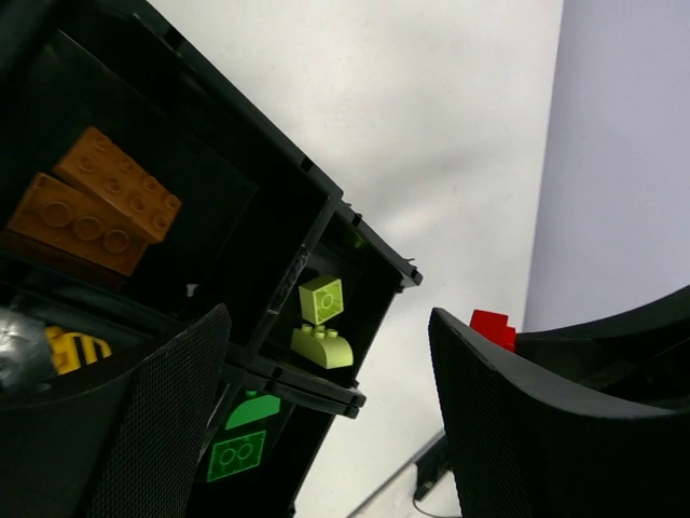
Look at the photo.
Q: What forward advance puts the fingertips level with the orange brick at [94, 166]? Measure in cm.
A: 8.9 centimetres.
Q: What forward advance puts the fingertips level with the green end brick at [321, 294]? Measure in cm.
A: 12.5 centimetres.
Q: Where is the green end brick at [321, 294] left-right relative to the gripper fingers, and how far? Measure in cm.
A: 1.4 centimetres to the left.
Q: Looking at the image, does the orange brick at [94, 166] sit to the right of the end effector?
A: No.
